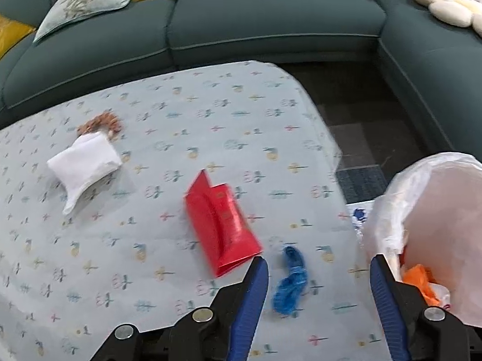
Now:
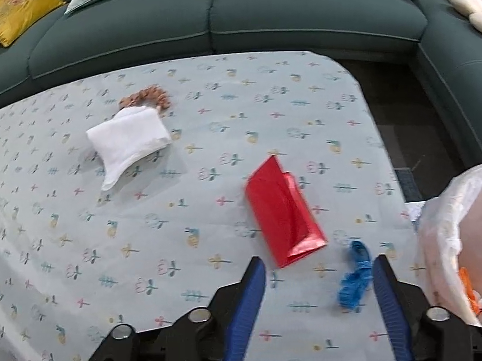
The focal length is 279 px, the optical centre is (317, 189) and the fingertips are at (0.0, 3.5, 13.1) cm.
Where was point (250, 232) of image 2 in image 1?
[190, 244]
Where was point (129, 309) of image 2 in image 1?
[92, 321]
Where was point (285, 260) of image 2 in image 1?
[219, 269]
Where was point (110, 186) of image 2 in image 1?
[70, 210]
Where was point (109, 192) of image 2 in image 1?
[70, 216]
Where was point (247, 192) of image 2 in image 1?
[186, 207]
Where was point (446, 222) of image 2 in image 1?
[384, 221]
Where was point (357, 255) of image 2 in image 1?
[291, 260]
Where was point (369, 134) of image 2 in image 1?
[307, 137]
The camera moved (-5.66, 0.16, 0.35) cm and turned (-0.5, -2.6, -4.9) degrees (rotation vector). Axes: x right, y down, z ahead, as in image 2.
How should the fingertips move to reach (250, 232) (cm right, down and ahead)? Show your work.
In image 1: (190, 244)
Lens distortion: too large to triangulate
Depth: about 26.1 cm
Right of the camera: about -6.5 cm
Down from the camera: about 4.2 cm
From the fingertips = (right, down, depth) - fingertips = (-6.5, 4.2, 26.1) - (0.0, 3.5, 13.1) = (-6.5, 0.7, 13.0) cm
Between the fingers? no
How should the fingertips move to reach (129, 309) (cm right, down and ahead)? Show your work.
In image 1: (92, 321)
Lens distortion: too large to triangulate
Depth: about 19.8 cm
Right of the camera: about -17.6 cm
Down from the camera: about 11.3 cm
From the fingertips = (right, down, depth) - fingertips = (-17.6, 11.3, 19.8) - (0.0, 3.5, 13.1) = (-17.6, 7.8, 6.7) cm
Between the fingers? no
